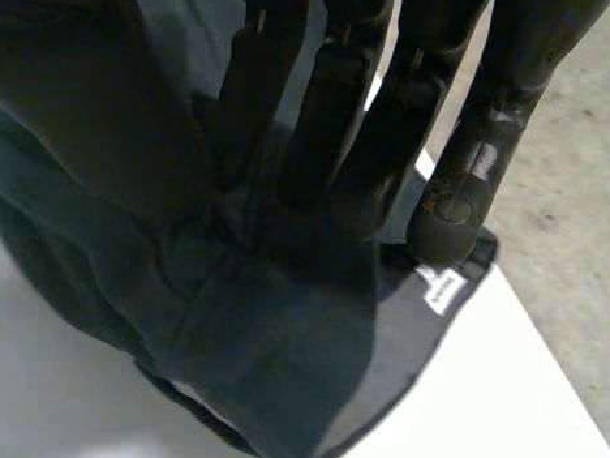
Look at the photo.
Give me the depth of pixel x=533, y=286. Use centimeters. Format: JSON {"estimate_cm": 60}
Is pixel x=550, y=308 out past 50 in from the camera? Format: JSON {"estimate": false}
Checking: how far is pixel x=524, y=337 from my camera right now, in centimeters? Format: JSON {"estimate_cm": 55}
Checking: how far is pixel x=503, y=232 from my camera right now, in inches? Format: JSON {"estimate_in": 24}
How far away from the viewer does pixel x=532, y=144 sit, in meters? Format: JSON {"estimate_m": 0.60}
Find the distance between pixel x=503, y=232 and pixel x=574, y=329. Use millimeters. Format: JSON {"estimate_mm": 132}
